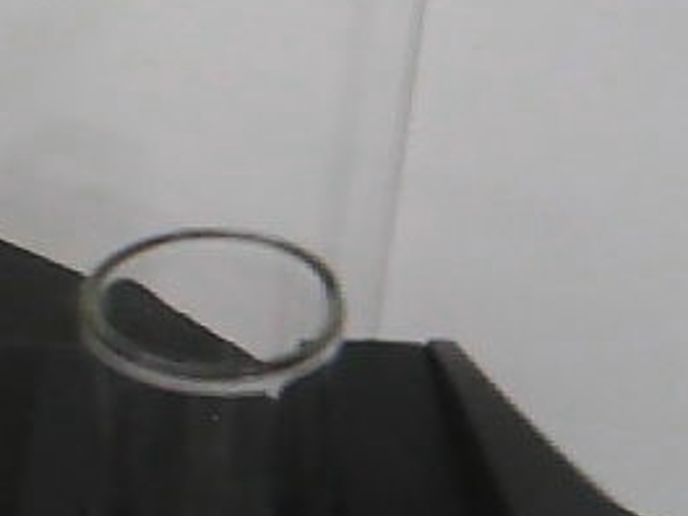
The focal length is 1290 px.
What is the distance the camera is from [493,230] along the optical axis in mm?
757

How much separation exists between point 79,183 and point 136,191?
0.179ft

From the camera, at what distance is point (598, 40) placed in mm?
692

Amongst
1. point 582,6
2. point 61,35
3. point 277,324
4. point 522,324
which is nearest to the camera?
point 277,324

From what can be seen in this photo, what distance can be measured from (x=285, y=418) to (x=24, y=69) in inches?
33.67

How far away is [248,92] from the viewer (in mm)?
816

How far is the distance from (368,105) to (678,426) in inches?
9.60

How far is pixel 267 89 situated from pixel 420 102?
10.8cm

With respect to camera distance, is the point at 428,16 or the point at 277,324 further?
the point at 428,16

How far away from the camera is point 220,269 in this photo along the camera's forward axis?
123 millimetres

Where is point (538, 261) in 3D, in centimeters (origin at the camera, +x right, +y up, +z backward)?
(10.8, -0.1, -74.8)

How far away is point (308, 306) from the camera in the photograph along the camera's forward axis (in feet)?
0.37

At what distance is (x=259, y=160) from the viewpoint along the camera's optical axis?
82.8 cm

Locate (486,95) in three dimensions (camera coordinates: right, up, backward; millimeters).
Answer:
(80, 92, -735)

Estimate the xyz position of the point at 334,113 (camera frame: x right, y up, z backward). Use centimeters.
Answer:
(-0.5, 8.8, -78.8)

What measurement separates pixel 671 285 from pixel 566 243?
0.06 meters

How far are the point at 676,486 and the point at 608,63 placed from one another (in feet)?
0.77

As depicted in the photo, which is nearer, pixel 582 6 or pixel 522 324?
pixel 582 6

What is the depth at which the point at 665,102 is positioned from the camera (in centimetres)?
68.6

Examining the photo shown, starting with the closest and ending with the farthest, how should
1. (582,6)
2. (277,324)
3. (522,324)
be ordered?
(277,324) → (582,6) → (522,324)

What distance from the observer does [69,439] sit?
9.9 cm

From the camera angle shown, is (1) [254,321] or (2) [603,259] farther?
(2) [603,259]

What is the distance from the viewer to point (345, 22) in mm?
765
